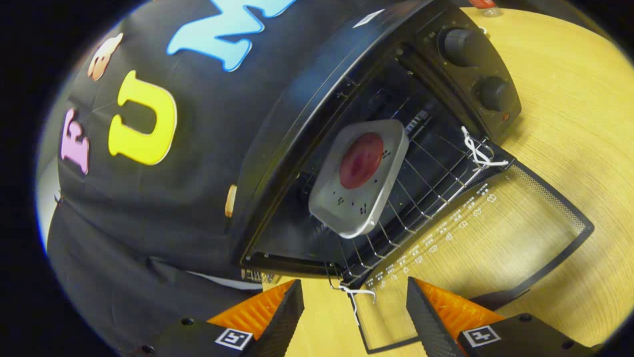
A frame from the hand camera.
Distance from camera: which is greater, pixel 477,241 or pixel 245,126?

pixel 245,126

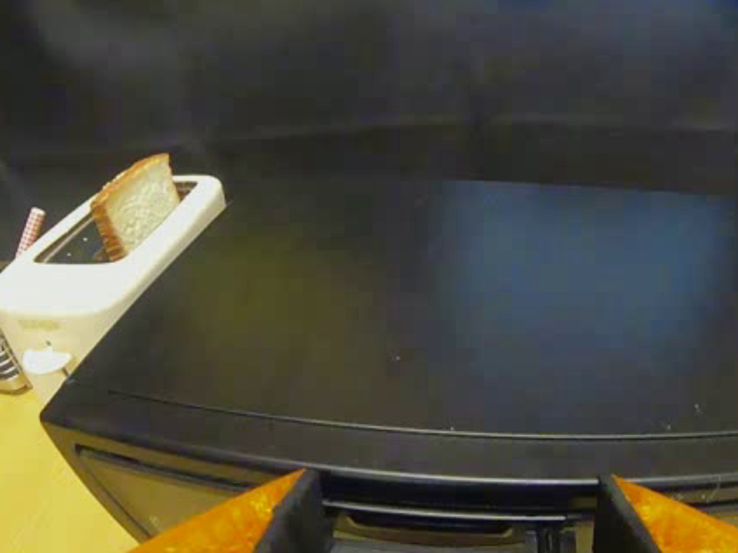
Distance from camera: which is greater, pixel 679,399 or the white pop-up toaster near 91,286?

the white pop-up toaster near 91,286

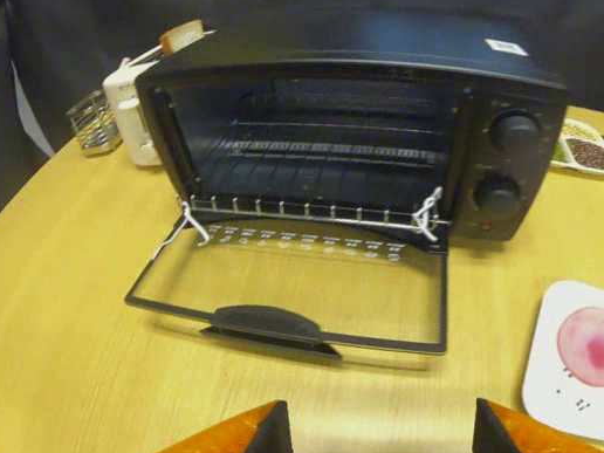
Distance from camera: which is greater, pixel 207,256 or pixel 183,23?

pixel 183,23

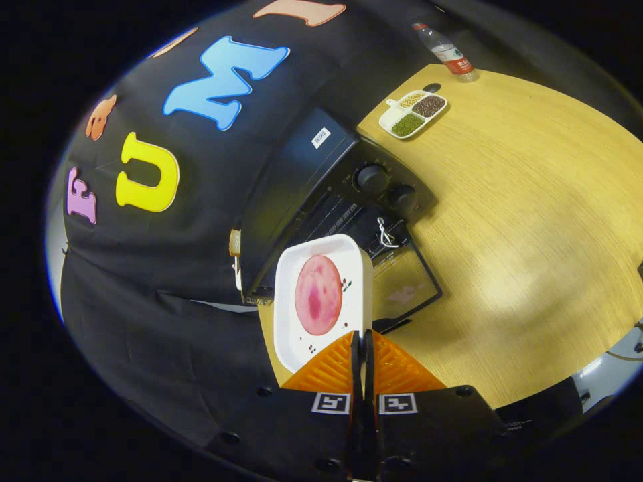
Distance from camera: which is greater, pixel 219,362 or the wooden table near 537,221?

pixel 219,362

